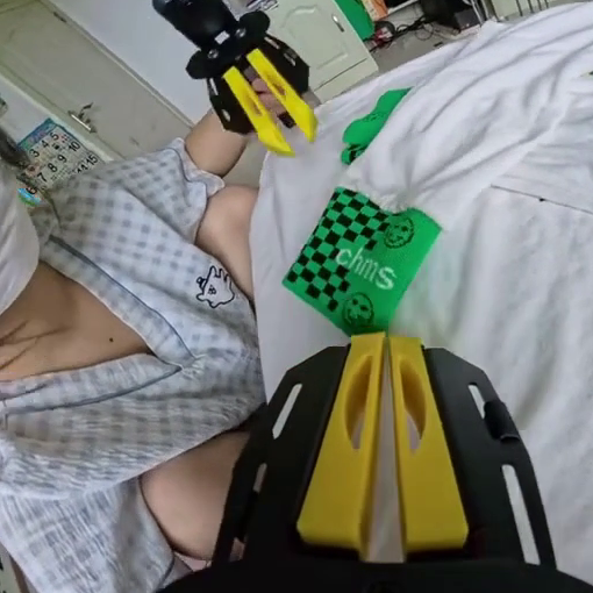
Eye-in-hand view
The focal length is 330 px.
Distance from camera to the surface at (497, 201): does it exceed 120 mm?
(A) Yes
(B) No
(A)
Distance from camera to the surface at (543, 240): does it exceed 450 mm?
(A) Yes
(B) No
(B)
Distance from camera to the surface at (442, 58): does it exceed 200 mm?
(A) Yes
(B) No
(A)
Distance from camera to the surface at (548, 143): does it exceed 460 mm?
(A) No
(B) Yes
(A)
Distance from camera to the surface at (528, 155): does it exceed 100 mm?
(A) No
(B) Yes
(B)
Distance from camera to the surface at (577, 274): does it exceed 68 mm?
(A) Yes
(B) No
(A)
